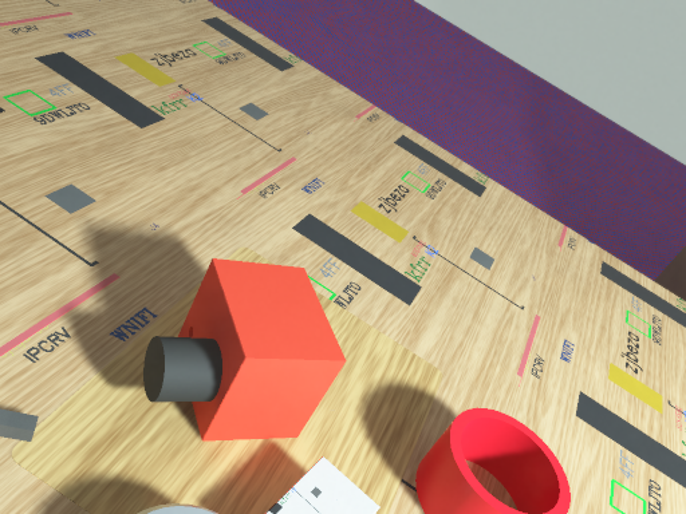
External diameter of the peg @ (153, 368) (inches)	1.5 in
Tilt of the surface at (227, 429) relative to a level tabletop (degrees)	90 degrees
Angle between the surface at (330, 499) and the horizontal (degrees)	0 degrees
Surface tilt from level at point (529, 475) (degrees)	90 degrees
